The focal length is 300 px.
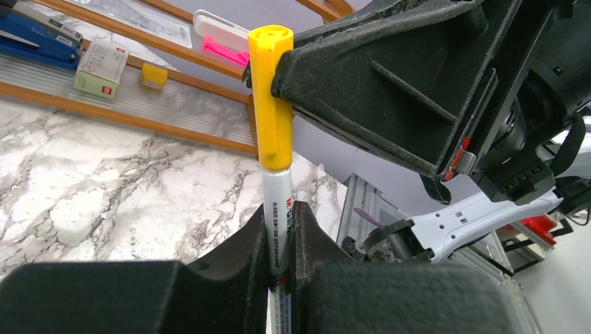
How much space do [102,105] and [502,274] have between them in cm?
101.6

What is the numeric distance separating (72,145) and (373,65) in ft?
1.453

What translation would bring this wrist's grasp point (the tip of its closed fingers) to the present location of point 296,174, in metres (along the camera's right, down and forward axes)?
(0.004, -0.011, 0.479)

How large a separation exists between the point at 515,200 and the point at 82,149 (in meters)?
0.494

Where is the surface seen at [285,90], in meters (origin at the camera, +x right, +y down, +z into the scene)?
(-0.004, -0.022, 0.082)

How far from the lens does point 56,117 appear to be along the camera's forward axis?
415 millimetres

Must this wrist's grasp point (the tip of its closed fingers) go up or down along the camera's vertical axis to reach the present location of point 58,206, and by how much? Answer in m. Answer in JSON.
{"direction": "down", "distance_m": 0.022}

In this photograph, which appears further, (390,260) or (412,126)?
(390,260)

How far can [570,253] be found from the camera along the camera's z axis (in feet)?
7.024

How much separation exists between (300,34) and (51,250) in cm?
35.2

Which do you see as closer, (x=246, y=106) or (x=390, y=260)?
(x=390, y=260)

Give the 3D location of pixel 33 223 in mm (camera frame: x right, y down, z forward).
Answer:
(-279, 55, 315)

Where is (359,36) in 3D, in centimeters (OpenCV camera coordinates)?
(1.9, -4.1, 9.2)

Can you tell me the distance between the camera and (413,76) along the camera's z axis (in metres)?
0.116

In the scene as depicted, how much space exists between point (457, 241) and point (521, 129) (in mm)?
240

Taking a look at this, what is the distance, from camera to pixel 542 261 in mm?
2270

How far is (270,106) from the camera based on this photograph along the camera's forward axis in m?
0.086

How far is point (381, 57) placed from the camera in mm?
102

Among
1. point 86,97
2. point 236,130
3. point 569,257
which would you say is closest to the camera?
point 86,97

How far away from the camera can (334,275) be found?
1.33 inches

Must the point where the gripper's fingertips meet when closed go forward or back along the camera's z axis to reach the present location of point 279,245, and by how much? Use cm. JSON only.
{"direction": "back", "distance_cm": 4.5}

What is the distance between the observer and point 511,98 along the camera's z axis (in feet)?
0.422

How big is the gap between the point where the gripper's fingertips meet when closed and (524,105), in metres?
0.176

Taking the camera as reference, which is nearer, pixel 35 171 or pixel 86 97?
pixel 35 171

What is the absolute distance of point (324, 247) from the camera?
87 millimetres

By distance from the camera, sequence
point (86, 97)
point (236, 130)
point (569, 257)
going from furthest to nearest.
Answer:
point (569, 257) > point (236, 130) > point (86, 97)

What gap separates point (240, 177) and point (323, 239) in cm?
45.1
